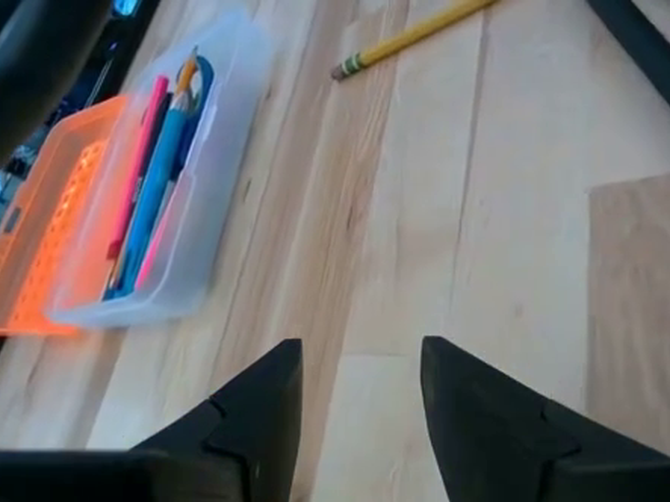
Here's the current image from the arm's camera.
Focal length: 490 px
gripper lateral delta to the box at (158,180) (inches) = left 4.5
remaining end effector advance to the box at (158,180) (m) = 0.221
